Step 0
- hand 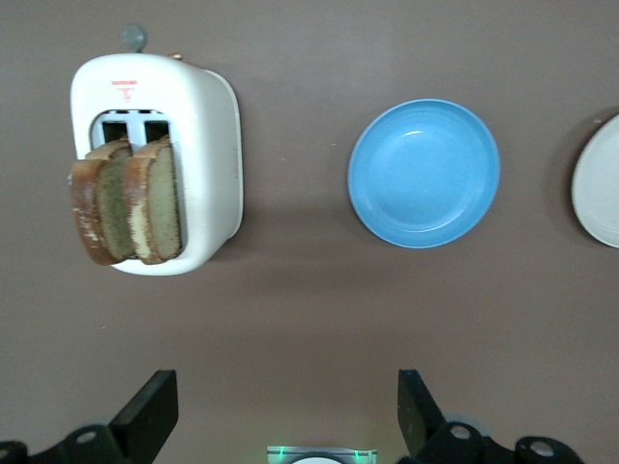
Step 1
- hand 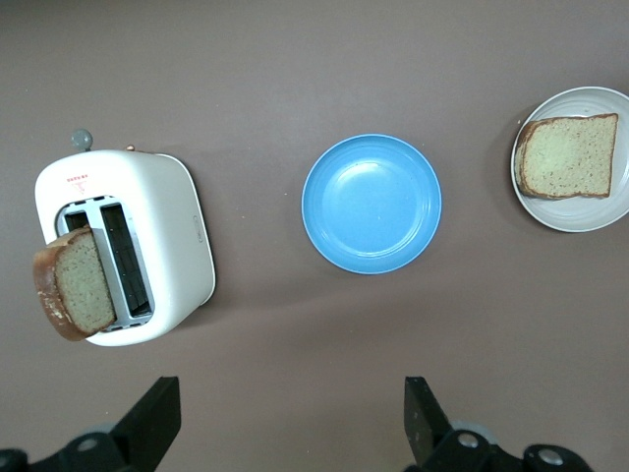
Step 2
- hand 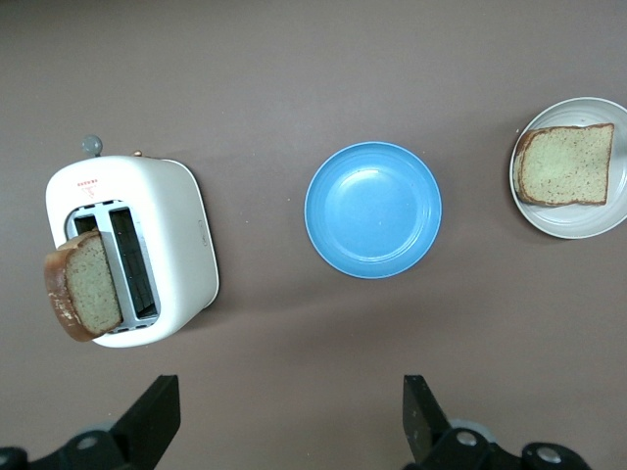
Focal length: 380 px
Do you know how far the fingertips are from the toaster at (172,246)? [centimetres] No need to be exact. 32 cm
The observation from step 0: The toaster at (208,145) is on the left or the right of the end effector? Left
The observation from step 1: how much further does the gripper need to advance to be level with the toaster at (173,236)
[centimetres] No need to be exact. 29 cm
